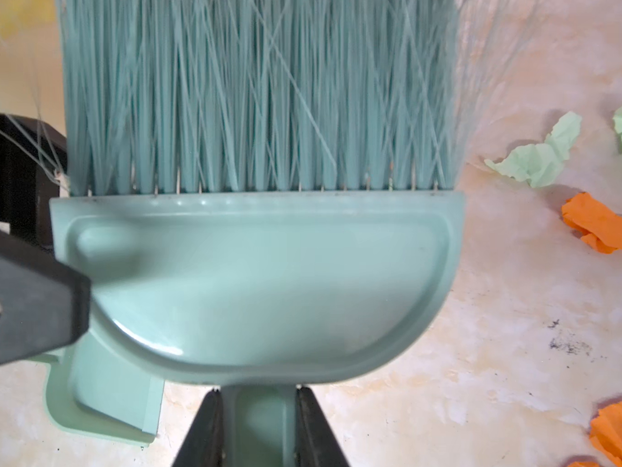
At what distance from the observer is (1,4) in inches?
8.58

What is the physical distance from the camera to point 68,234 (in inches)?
3.07

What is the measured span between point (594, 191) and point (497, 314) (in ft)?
0.44

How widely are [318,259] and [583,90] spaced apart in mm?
377

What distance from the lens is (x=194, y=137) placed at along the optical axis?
0.271ft

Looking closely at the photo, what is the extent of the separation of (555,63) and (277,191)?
38.9 centimetres

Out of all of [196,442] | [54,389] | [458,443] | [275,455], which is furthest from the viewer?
[54,389]

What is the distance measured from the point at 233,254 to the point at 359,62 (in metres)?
0.06

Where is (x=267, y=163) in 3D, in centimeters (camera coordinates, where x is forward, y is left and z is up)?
(8.8, 1.3, 1.9)

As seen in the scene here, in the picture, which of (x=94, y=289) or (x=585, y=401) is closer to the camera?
(x=94, y=289)

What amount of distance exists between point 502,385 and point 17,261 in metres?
0.33

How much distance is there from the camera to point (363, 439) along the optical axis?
0.28 metres

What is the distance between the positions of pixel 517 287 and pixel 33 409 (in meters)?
0.52

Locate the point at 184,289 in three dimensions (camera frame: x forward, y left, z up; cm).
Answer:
(8.5, 3.7, -1.5)

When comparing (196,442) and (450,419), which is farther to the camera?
(450,419)

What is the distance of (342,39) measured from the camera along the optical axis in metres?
0.09

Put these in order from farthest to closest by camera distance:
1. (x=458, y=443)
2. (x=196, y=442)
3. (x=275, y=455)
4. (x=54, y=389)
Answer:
(x=54, y=389) > (x=458, y=443) > (x=275, y=455) > (x=196, y=442)

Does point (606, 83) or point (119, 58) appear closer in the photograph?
point (119, 58)

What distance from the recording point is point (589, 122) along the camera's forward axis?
330 mm

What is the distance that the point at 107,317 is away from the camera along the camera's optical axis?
0.269ft

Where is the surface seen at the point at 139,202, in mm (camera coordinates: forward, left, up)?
(81, 49, 8)

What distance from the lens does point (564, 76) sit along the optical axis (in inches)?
13.56

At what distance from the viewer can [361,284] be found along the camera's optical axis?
3.65 inches
